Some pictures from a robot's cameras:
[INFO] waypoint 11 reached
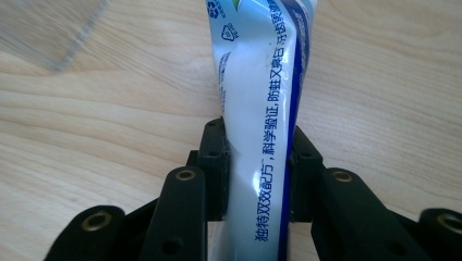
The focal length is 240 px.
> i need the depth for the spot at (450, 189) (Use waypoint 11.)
approx. 12.7 cm
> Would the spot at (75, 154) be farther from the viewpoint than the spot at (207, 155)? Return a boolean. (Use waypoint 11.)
true
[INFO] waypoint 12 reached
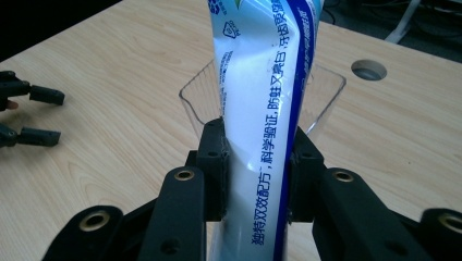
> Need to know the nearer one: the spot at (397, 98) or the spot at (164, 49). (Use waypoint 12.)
the spot at (397, 98)
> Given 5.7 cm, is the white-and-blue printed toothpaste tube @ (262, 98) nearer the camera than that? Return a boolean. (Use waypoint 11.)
false
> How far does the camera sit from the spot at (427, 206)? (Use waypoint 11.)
approx. 12.5 cm
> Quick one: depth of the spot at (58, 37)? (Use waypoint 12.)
approx. 48.0 cm
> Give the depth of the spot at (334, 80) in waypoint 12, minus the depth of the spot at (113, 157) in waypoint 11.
5.6 cm
